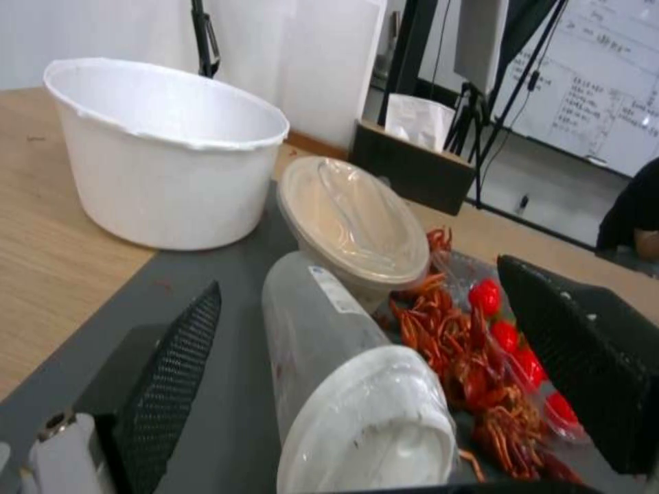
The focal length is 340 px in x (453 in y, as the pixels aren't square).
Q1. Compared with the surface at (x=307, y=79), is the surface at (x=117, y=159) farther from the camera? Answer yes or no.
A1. No

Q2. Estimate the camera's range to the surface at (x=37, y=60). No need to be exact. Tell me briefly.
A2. Estimated at 0.80 m.

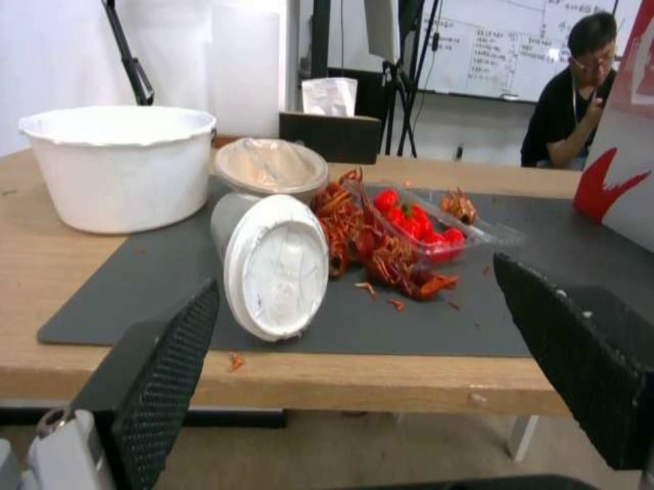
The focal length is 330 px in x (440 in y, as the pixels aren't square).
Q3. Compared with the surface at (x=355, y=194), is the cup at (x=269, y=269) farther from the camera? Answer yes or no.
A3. No

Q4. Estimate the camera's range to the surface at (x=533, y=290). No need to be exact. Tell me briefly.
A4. Estimated at 0.10 m.

